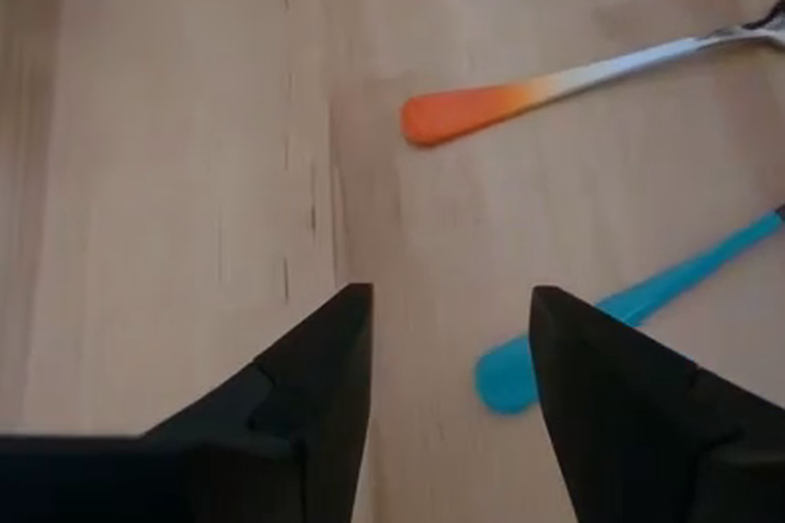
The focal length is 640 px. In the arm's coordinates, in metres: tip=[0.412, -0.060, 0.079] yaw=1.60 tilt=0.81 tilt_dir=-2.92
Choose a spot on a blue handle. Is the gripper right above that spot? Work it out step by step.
Blue handle: pixel (504, 369)
Going straight down, the gripper lands at: (497, 395)
Gap right in the picture ~ 0.002 m
Gap up in the picture ~ 0.007 m
Picture right, in the arm's axes = (cos(yaw), sin(yaw)) = (cos(1.60), sin(1.60)) = (-0.029, 1.000)
Picture up, in the arm's axes = (-sin(yaw), cos(yaw)) = (-1.000, -0.029)
Move = gap right * picture right + gap up * picture up = 0.002 * (-0.029, 1.000) + 0.007 * (-1.000, -0.029) = (-0.007, 0.002) m
Target = tip + move = (0.412, -0.060) + (-0.007, 0.002) = (0.405, -0.058) m
Length of the move = sqrt((-0.007)**2 + 0.002**2) = 0.007 m
Lined up (within 0.02 m)? 0.007 < 0.02, so yes
